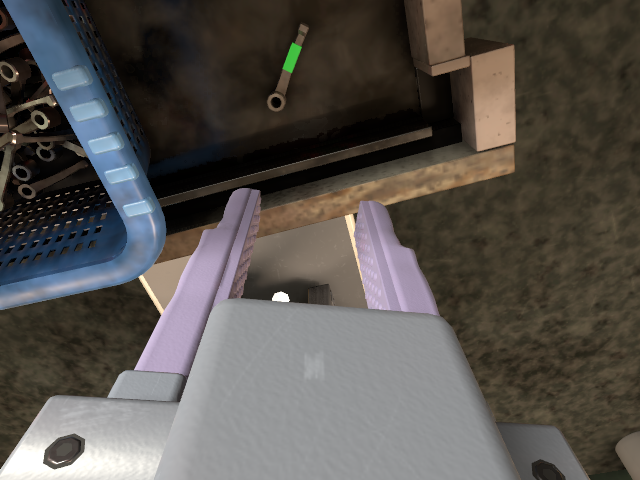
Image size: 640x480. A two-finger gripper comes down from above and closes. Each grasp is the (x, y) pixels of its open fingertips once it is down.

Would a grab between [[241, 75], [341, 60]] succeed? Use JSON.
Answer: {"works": false, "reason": "slips"}

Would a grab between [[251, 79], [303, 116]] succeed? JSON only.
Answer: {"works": true}

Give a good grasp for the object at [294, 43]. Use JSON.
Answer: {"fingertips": [[272, 115], [311, 15]]}

